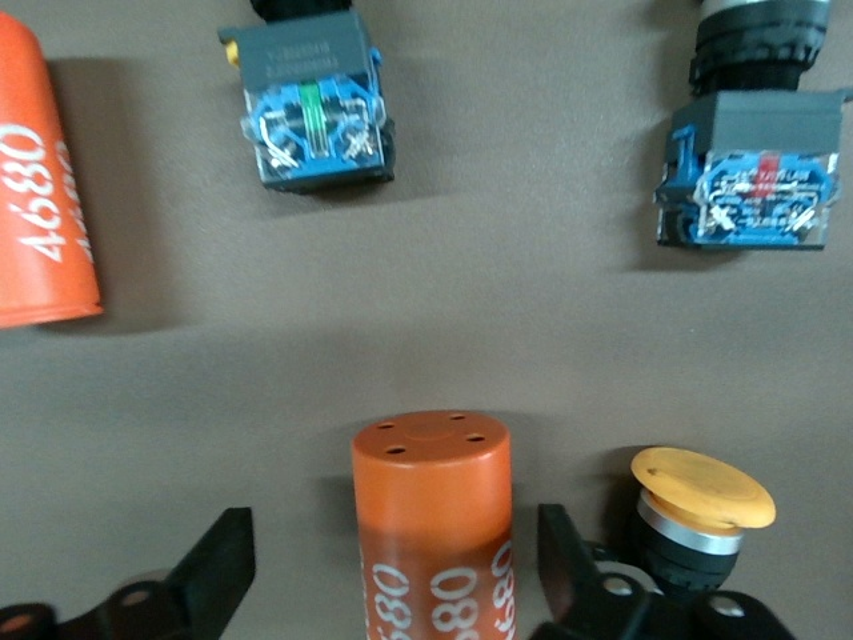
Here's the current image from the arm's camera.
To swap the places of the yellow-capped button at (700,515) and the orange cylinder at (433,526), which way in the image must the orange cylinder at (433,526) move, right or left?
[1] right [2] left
[1] right
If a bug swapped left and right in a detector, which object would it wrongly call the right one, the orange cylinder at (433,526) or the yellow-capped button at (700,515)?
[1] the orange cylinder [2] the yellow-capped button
[1] the orange cylinder
